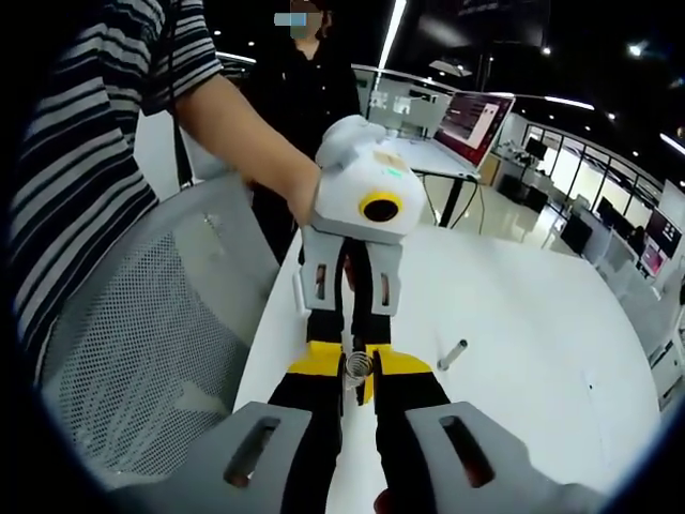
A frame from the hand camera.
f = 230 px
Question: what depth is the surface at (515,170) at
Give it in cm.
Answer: approx. 361.7cm

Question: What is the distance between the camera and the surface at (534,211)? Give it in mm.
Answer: approx. 3696mm

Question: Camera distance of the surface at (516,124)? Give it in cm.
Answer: approx. 389.7cm

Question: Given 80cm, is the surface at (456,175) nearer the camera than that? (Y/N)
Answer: Y

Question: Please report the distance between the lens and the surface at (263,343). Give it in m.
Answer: approx. 0.247m

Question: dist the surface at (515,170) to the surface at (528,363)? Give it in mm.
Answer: approx. 4996mm

